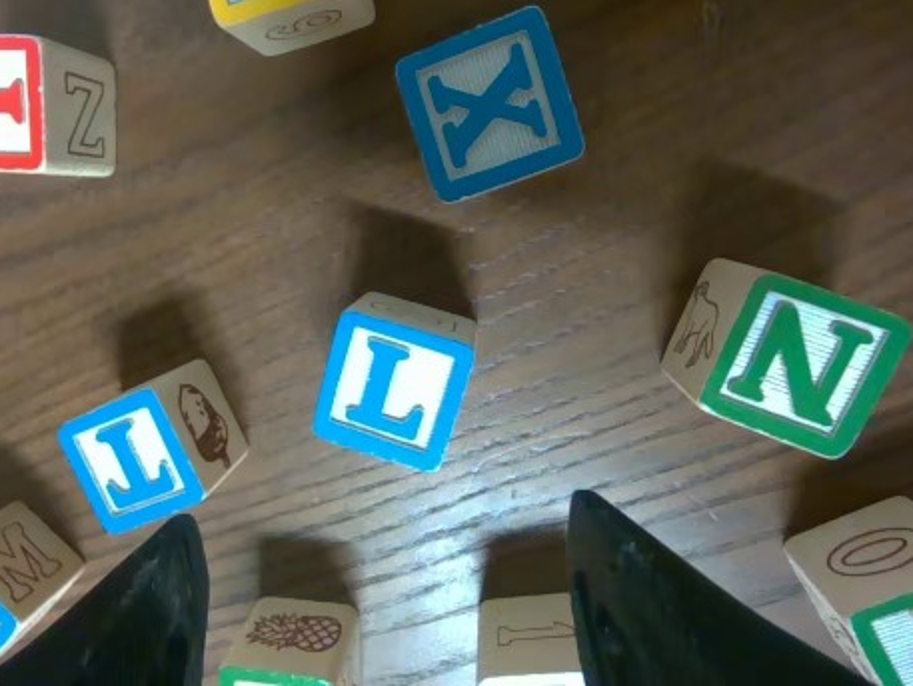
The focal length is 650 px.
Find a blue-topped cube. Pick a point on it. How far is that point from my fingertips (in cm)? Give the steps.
Where the fingertips would meet: pixel (365, 561), depth ≈ 9.5 cm
Blue-topped cube: pixel (490, 109), depth ≈ 12.6 cm
Forward = object depth - fingertip depth = 12.6 - 9.5 = 3.1 cm
Right of the fingertips ≈ 2.4 cm
Down from the fingertips ≈ -7.6 cm
Straight-line distance = √(forward² + right² + down²) = √(3.1² + 2.4² + (-7.6)²) = 8.6 cm
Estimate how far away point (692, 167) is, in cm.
14.9
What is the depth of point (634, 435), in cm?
16.2
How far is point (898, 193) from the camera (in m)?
0.142
